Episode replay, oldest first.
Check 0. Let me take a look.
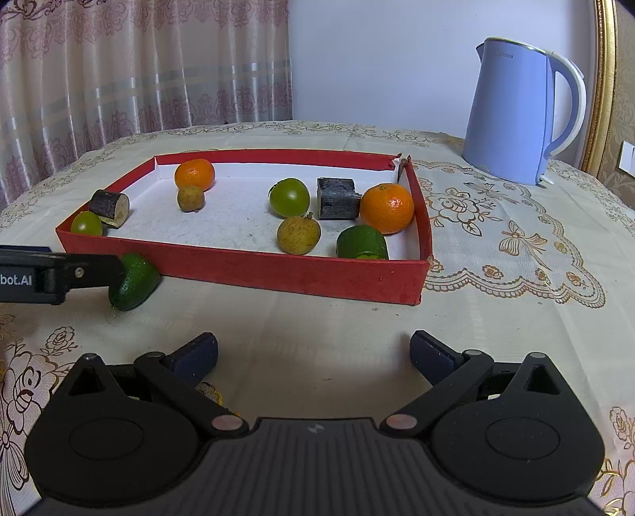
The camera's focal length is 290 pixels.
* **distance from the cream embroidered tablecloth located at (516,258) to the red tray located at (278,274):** 0.205 meters
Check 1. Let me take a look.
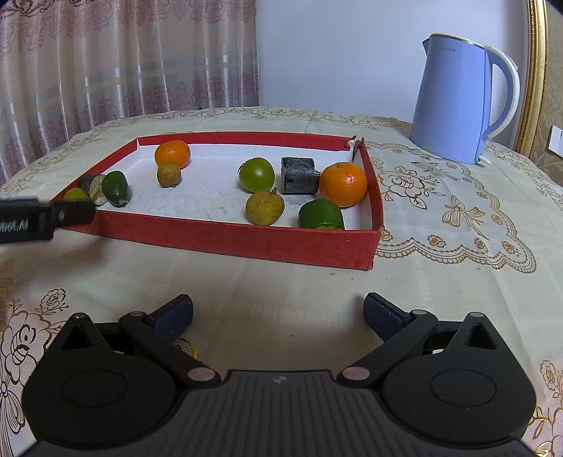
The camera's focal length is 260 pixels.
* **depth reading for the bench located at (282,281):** 0.174 meters
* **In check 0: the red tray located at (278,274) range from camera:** 0.177 meters
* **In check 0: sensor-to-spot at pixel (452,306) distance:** 0.179 meters
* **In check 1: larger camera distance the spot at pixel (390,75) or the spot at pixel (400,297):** the spot at pixel (390,75)
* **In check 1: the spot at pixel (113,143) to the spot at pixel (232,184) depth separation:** 0.178 meters
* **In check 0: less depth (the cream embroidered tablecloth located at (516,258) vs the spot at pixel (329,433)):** the spot at pixel (329,433)
